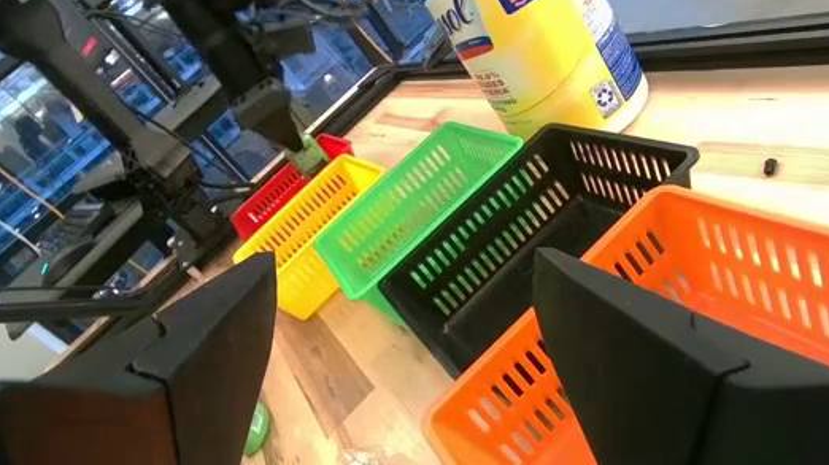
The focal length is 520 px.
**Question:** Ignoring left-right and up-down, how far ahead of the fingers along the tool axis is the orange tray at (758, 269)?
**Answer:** 0.083 m or so.

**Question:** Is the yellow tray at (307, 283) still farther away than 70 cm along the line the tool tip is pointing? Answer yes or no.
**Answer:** no

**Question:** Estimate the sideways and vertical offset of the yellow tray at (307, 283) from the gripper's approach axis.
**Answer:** Move 0.060 m to the left and 0.177 m down.

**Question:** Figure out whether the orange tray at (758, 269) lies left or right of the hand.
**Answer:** Going by the photo, right.

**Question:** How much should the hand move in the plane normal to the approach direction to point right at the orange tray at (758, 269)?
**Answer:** The alignment correction needed for the orange tray at (758, 269) in the gripper frame is 0.146 m to the right and 0.048 m down.

